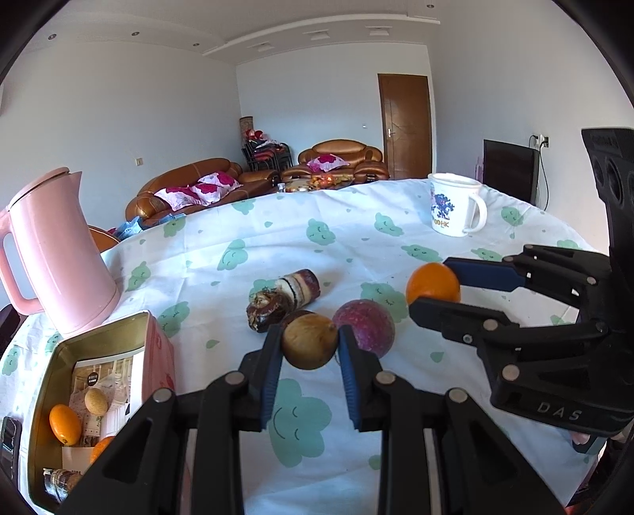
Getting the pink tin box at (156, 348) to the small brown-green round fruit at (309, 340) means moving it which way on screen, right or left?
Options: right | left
right
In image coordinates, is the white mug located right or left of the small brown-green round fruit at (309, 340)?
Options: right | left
right
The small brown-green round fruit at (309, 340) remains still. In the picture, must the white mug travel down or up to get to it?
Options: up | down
down
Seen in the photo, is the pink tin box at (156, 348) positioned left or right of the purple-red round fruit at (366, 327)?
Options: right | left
left
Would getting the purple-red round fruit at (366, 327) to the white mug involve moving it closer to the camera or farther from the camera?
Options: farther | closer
farther
